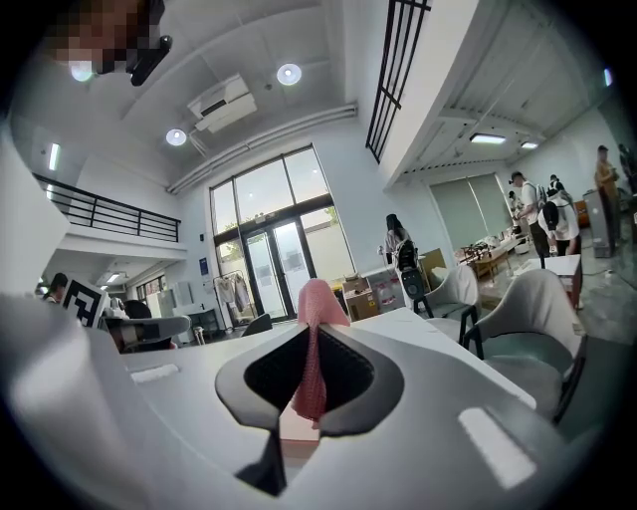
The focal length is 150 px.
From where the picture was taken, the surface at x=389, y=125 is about 6.6 ft away.
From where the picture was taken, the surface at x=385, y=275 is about 7.8 ft away.
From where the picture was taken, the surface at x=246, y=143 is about 10.0 ft away.
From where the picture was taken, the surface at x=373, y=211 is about 9.6 ft away.
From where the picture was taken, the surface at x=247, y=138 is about 9.9 ft away.
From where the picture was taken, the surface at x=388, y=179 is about 8.4 ft away.
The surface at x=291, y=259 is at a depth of 11.1 ft.
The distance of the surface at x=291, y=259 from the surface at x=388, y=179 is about 8.6 ft.
